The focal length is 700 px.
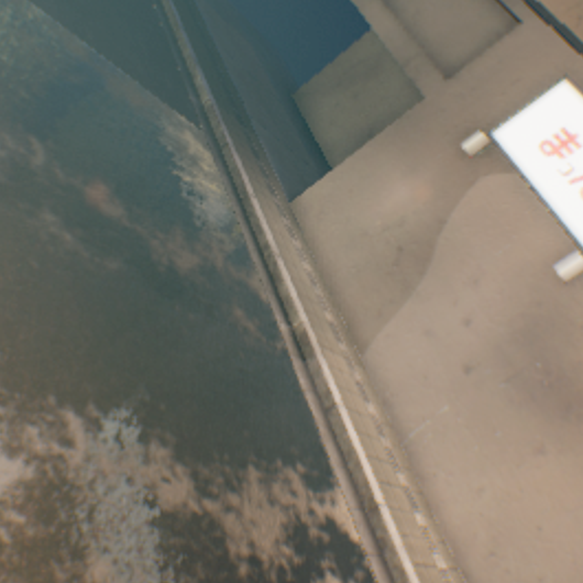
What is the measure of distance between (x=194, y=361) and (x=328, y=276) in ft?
17.2

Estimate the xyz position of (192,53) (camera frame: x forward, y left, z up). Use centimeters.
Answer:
(1454, 213, 516)

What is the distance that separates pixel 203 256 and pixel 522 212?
501 cm

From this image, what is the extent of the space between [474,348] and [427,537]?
8.88 ft

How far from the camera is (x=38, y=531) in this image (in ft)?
16.0

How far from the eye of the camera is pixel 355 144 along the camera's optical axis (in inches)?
756

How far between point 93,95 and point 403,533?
23.1ft

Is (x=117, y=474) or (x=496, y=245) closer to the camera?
(x=117, y=474)

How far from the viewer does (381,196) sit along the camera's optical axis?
12.5 m

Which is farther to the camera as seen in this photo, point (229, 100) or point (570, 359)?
point (229, 100)

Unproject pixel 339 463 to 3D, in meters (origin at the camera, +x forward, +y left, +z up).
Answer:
(9.23, -0.60, -2.07)

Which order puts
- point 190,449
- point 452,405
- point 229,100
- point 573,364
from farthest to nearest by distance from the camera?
1. point 229,100
2. point 452,405
3. point 573,364
4. point 190,449

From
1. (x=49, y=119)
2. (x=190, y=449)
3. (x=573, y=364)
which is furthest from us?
(x=573, y=364)

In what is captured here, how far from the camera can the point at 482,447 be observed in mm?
10162

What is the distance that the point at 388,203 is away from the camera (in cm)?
1237

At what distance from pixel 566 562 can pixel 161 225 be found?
6.49 metres

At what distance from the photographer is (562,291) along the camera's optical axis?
1017 cm

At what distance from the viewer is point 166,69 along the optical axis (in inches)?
516

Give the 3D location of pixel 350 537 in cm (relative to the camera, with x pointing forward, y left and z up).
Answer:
(838, -66, -268)

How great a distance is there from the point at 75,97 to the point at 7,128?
1.99 meters

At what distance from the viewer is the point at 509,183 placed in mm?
11150

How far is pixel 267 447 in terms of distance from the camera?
26.2ft

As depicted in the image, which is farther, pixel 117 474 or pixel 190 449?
pixel 190 449
